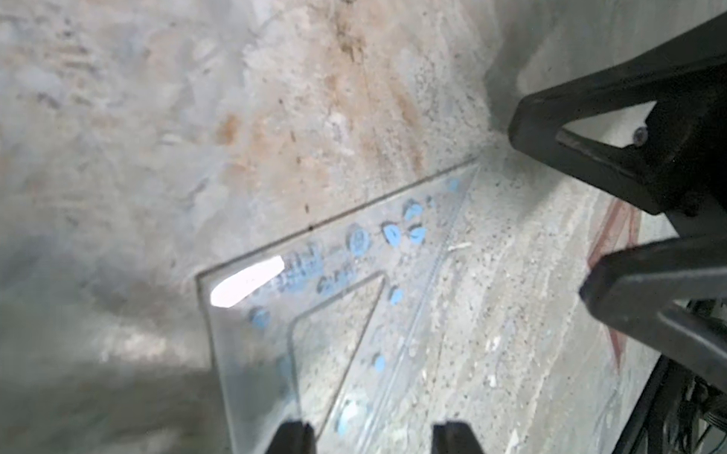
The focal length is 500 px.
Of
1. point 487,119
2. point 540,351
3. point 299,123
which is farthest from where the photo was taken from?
point 540,351

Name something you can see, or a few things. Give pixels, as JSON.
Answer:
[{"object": "clear triangular set square", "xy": [325, 266]}]

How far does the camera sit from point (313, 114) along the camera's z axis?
0.103 metres

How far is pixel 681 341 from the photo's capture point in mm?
131

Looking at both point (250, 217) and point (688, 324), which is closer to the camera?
point (250, 217)

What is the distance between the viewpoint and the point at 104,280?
8.1 cm

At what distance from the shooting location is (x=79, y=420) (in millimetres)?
83

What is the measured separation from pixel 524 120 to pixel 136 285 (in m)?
0.116

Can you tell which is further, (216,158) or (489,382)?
(489,382)

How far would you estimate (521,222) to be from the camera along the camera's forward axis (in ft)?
0.571

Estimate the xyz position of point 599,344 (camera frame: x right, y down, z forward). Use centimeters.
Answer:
(11.4, 5.1, 24.7)

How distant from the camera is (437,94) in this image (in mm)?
131

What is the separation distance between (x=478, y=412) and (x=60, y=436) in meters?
0.127

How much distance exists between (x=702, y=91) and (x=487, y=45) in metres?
0.073

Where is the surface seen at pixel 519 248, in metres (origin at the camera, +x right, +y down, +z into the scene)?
(0.054, 0.006, 0.176)

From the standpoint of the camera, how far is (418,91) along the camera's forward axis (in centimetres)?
12.5

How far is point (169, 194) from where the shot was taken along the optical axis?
8.5 cm

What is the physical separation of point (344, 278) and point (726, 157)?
14.7cm
